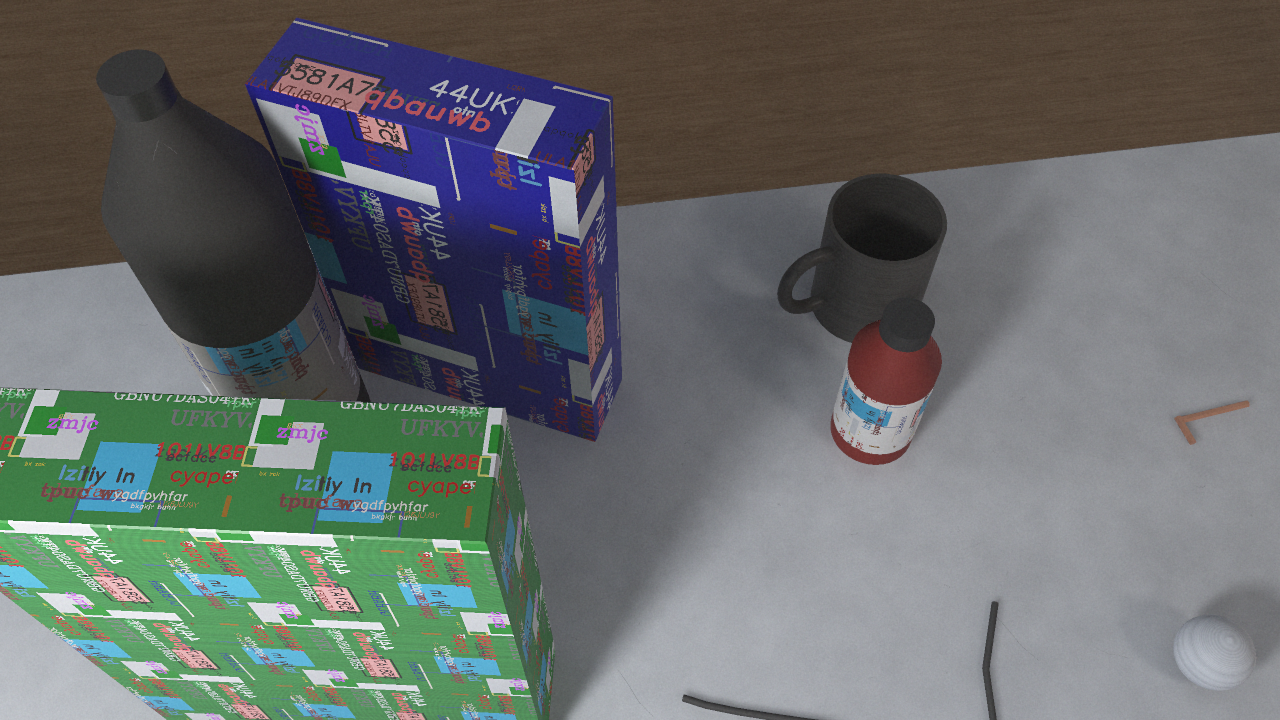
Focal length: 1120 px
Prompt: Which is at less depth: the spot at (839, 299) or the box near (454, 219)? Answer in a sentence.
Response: From the camera's viewpoint, the closer of the spot at (839, 299) and the box near (454, 219) is the box near (454, 219).

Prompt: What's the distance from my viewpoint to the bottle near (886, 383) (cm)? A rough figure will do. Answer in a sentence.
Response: Relative to the camera, the bottle near (886, 383) sits at a depth of 66 centimeters.

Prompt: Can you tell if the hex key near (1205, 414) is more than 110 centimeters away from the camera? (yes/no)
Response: No.

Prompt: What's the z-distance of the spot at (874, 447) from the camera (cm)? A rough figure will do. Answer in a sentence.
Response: From where the picture was taken, the spot at (874, 447) is about 72 centimeters away.

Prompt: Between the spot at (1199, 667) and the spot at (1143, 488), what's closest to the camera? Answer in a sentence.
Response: Of the spot at (1199, 667) and the spot at (1143, 488), nearest the camera position is the spot at (1199, 667).

